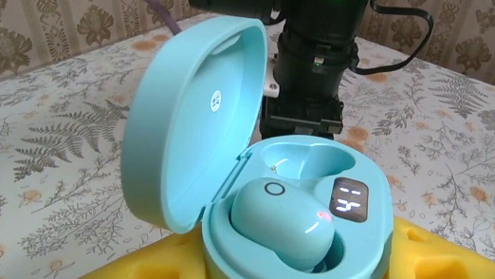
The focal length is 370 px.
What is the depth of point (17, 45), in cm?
55.1
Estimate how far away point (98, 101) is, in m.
0.503
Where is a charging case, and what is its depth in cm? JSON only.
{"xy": [296, 276], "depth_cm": 6.2}
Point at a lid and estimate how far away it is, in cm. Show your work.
Pixel: (186, 135)
Edges: (154, 223), (228, 17)
Apparent size = √((228 − 154)² + (223 − 17)²) = 219 px
Real size ≈ 4.6 cm
Depth = focal length × real size ÷ apparent size = 370 × 4.6 ÷ 219 = 7.8 cm
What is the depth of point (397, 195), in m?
0.422
